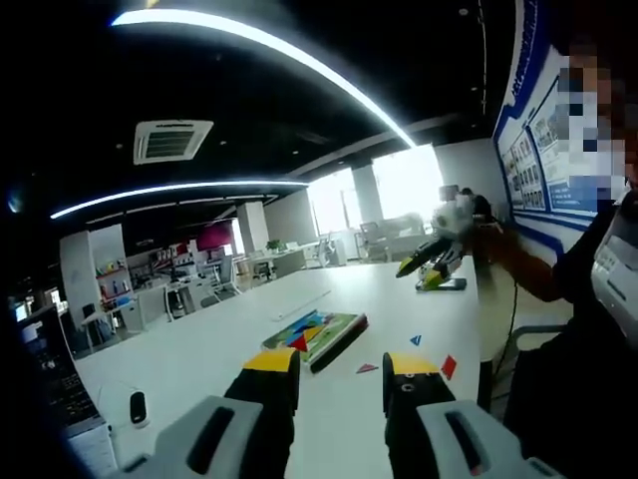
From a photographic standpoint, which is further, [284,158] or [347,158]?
[347,158]

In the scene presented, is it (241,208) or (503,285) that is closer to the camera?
(503,285)

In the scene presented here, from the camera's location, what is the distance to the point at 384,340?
0.409 m

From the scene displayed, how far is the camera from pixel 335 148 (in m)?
3.914

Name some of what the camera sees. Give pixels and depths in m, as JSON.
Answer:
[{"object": "blue triangle", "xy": [416, 340], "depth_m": 0.374}, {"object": "pink triangle", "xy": [368, 368], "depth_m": 0.328}, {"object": "pattern sheet", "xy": [337, 334], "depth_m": 0.434}]

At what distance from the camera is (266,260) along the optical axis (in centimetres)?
477.6

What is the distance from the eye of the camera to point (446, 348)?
1.033 ft

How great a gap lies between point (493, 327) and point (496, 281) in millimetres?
1193

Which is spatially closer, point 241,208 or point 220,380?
point 220,380

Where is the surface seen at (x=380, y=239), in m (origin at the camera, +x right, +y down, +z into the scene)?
(0.640, -0.204, 2.937)

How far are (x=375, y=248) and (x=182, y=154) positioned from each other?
2.983 metres

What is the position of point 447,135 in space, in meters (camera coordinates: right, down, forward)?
(2.342, -2.492, 3.442)

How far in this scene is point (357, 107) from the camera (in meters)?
2.540

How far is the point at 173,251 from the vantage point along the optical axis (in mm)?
4628

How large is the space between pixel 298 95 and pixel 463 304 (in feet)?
8.728

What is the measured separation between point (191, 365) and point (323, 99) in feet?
9.560

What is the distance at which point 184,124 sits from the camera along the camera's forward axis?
1434mm

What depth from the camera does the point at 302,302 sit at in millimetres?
784
